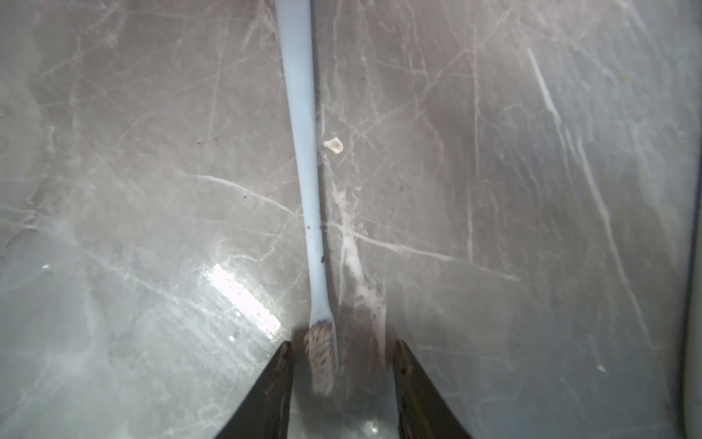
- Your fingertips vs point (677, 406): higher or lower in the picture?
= Higher.
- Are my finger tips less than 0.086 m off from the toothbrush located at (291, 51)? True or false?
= False.
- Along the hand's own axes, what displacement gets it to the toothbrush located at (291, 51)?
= Left by 0.023 m / up by 0.099 m / forward by 0.059 m.
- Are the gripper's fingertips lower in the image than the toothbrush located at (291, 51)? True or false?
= True.
